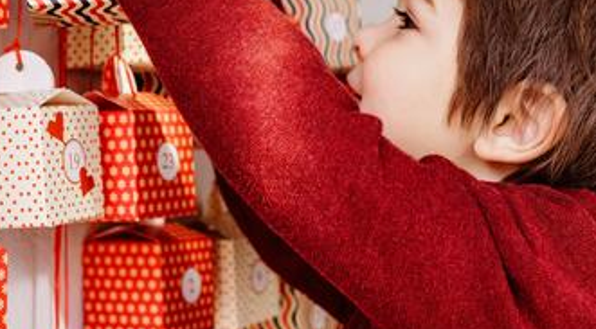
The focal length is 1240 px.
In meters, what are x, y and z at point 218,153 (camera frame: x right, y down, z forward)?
(-0.04, 0.00, 0.56)

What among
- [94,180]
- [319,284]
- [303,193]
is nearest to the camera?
[303,193]

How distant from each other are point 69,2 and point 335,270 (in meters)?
0.20

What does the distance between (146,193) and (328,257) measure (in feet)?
0.50

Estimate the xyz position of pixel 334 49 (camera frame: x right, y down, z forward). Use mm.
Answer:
(25, -81, 862)

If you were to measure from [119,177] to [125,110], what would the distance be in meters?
0.04

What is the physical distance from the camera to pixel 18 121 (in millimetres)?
614

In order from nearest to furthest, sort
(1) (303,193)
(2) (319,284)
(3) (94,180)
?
1. (1) (303,193)
2. (3) (94,180)
3. (2) (319,284)

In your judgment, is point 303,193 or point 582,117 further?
point 582,117

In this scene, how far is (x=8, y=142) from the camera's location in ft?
2.02

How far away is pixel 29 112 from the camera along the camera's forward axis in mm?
613

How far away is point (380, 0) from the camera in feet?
4.00

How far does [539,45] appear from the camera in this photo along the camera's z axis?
68 centimetres

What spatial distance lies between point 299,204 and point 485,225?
10cm

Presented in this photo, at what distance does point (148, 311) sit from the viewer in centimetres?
72

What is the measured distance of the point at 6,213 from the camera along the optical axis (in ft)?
2.03

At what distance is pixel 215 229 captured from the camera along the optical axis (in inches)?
33.2

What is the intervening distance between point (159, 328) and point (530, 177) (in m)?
0.23

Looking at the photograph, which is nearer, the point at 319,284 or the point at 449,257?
the point at 449,257

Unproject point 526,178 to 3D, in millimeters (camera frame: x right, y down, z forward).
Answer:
(133, 8, 721)

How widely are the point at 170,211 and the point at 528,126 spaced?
209 millimetres

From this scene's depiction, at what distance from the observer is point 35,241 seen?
2.33 ft

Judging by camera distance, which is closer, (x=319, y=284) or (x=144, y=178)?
(x=144, y=178)
